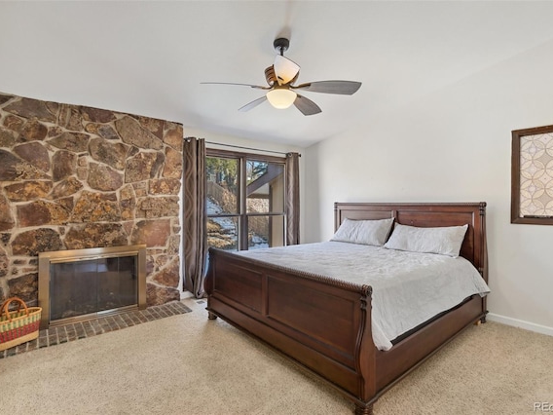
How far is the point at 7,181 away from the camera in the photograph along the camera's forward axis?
9.83 feet

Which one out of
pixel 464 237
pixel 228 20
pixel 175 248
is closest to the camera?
pixel 228 20

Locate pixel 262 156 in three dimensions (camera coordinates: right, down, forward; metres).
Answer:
(-0.23, -0.85, 4.99)

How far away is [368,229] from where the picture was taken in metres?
4.04

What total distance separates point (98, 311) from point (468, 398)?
3666mm

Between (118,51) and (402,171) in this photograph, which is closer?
(118,51)

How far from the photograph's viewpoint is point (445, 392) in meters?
2.05

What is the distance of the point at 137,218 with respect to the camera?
376cm

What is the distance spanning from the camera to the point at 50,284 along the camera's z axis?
3212 mm

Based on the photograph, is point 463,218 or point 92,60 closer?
point 92,60

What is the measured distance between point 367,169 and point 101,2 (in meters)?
3.68

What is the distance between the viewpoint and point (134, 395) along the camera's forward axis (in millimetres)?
2081

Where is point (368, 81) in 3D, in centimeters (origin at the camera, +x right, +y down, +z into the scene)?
(104, -141, 334)

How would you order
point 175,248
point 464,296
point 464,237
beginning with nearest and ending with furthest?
point 464,296, point 464,237, point 175,248

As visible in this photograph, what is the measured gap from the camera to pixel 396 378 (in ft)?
6.68

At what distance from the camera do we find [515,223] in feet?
10.1

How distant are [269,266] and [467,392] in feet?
5.55

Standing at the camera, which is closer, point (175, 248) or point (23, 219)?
point (23, 219)

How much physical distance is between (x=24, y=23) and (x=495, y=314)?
197 inches

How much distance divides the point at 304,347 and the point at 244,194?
2.97 metres

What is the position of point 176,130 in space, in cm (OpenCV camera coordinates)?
(-132, -103, 403)

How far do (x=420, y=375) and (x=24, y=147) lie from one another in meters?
4.14

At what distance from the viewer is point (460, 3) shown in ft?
7.55
